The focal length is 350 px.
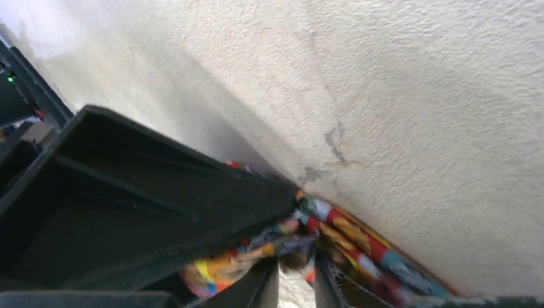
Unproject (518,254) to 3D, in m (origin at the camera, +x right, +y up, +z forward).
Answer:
(0.060, -0.025, 0.079)

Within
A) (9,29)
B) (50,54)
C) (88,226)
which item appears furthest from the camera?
(9,29)

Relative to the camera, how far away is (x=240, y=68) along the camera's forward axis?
0.127m

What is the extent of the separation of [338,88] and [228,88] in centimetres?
5.7

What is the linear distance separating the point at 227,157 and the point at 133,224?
6.5 centimetres

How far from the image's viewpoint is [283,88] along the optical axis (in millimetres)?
115

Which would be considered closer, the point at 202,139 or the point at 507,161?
the point at 507,161

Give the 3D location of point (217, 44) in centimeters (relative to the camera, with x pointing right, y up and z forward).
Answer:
(-2.0, 4.0, 13.1)

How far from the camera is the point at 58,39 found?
29.3 cm

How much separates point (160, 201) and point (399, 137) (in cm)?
7.9

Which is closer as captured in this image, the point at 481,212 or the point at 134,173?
the point at 481,212

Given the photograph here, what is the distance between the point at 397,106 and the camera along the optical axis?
8.5 centimetres

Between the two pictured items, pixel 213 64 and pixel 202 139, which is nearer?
pixel 213 64

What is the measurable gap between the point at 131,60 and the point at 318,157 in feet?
0.443

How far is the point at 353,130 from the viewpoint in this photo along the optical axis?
10.1 cm

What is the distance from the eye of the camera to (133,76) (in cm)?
21.2

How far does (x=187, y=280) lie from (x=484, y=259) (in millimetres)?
100

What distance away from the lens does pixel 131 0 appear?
0.541ft

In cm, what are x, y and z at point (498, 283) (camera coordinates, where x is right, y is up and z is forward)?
(6.2, -3.5, 8.7)

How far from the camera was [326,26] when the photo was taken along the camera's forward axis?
90 millimetres

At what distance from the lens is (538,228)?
7.2cm

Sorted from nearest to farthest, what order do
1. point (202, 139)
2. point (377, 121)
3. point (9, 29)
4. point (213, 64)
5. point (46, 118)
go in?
point (377, 121) → point (213, 64) → point (202, 139) → point (9, 29) → point (46, 118)

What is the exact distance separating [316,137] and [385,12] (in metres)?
0.047
